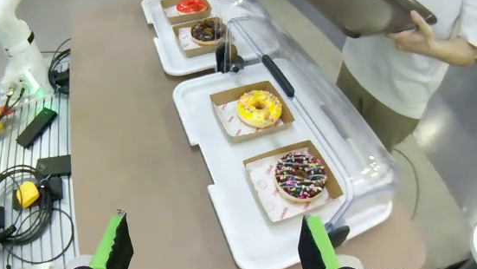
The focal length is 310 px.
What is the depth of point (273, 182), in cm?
55.7
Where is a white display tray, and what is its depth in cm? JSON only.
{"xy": [262, 246], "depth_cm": 48.5}
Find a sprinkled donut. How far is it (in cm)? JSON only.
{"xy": [300, 174], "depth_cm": 52.6}
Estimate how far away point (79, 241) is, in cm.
52.1
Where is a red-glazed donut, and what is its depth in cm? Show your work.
Location: (191, 5)
Edges: (176, 7), (206, 3)
Span in pixels = sqrt((206 - 176)^2 + (7 - 3)^2) = 30 px
Physical span ≈ 9.3 cm
Distance from the camera = focal length * physical span / span in pixels = 310 * 9.3 / 30 = 96.1 cm
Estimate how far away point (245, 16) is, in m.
0.635
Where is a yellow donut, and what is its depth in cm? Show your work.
Location: (261, 108)
Edges: (238, 109), (281, 109)
Span in pixels = 281 - 238 = 43 px
Physical span ≈ 9.0 cm
Distance from the camera = focal length * physical span / span in pixels = 310 * 9.0 / 43 = 64.9 cm
